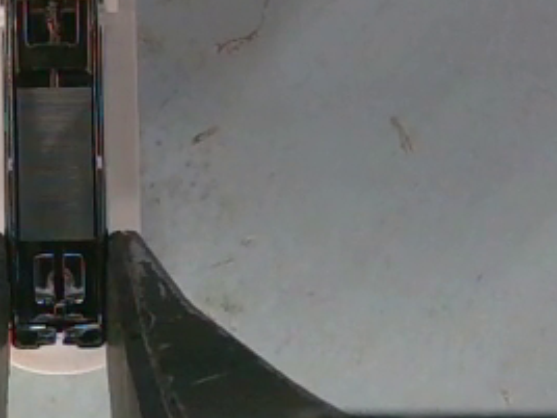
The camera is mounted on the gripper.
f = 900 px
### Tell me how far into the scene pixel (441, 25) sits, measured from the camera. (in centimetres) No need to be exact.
Somewhere near 18 centimetres.

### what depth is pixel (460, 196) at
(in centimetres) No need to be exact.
It's 18 centimetres away.

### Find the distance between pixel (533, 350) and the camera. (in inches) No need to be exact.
About 7 inches.

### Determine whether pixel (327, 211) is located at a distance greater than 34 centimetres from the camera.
nope

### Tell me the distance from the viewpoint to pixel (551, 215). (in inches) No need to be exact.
Close to 7 inches.

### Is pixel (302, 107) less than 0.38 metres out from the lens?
yep

